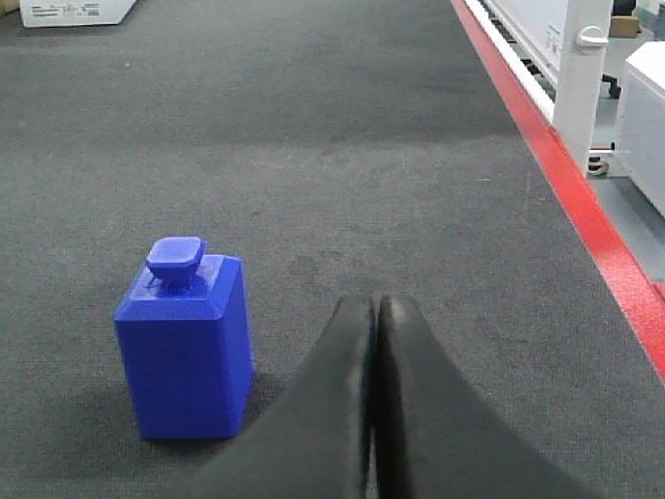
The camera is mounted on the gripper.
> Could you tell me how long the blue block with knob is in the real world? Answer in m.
Approx. 0.092 m.
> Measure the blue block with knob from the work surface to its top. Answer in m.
Approx. 0.089 m.
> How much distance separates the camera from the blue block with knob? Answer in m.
Approx. 0.276 m.
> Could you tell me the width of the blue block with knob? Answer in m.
Approx. 0.059 m.
